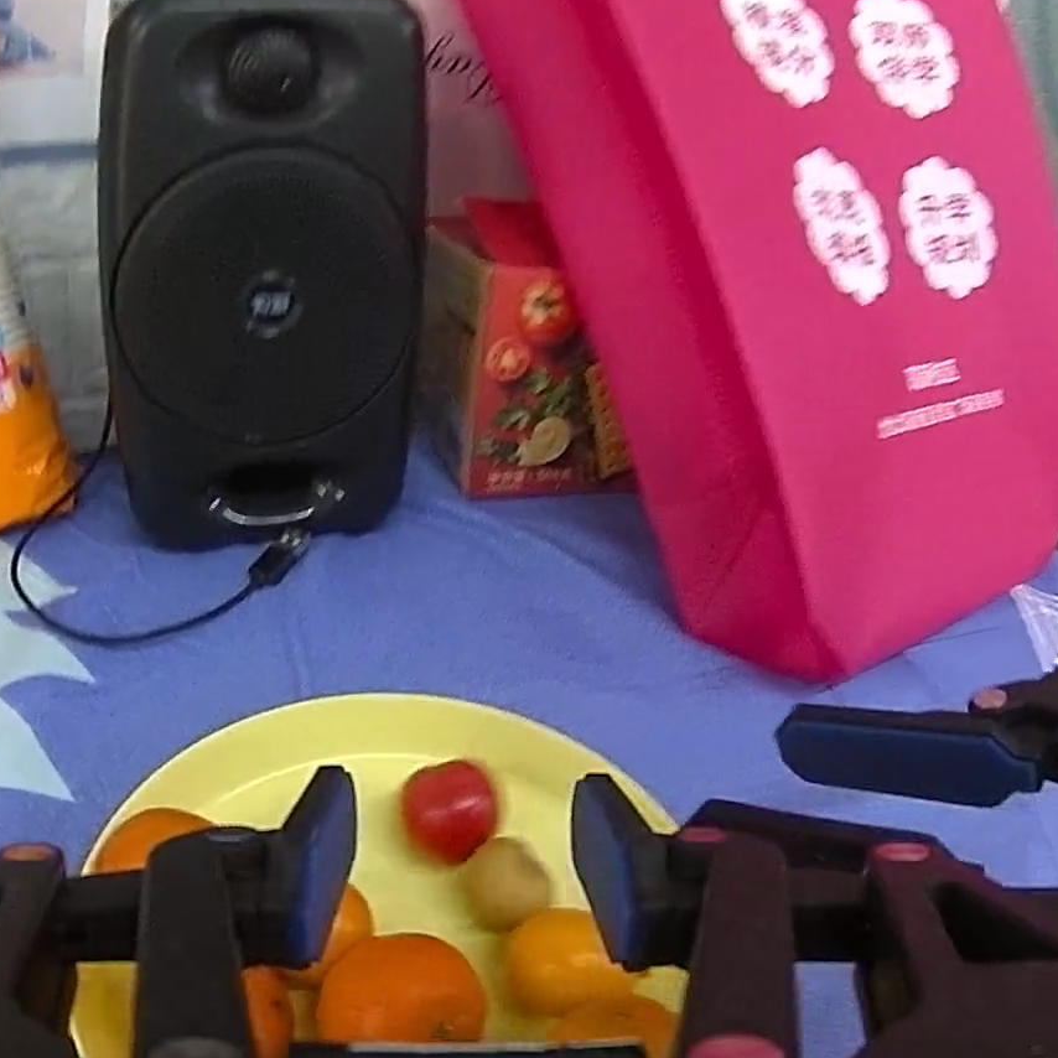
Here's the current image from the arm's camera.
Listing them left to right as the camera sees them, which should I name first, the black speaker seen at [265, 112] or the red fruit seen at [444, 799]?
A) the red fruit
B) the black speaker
B
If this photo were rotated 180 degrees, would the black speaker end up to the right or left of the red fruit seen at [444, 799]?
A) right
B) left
A
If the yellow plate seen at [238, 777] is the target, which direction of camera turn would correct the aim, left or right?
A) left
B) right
A
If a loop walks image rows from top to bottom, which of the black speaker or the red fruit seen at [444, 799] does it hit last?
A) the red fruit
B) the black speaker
A
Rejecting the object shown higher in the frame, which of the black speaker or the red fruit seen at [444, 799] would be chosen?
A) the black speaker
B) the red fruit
B
